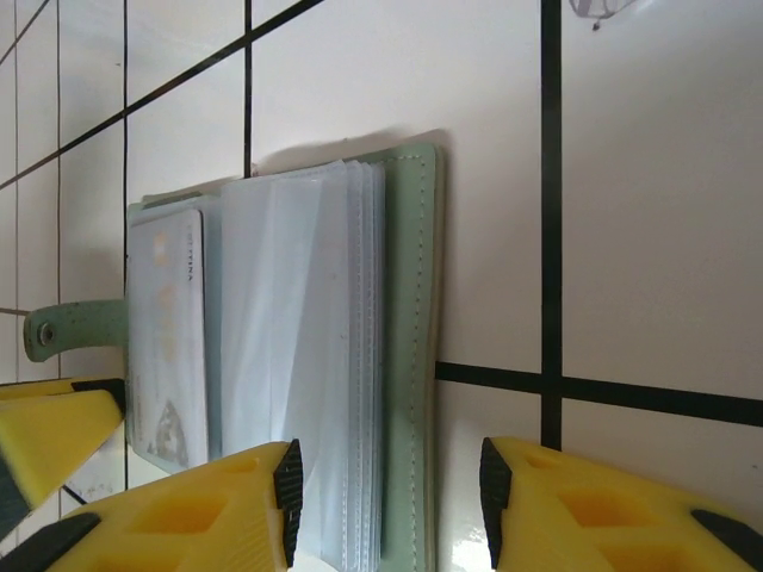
| required lateral move for the grey VIP credit card | left |
